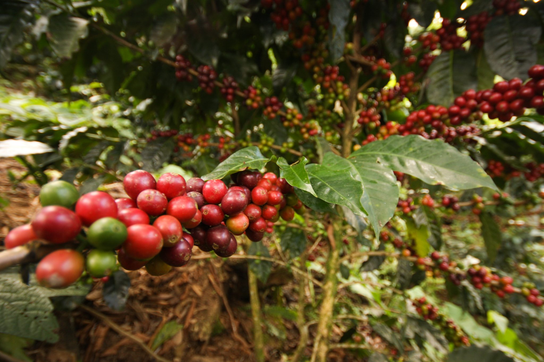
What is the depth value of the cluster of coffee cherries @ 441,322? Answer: 58.4 cm.
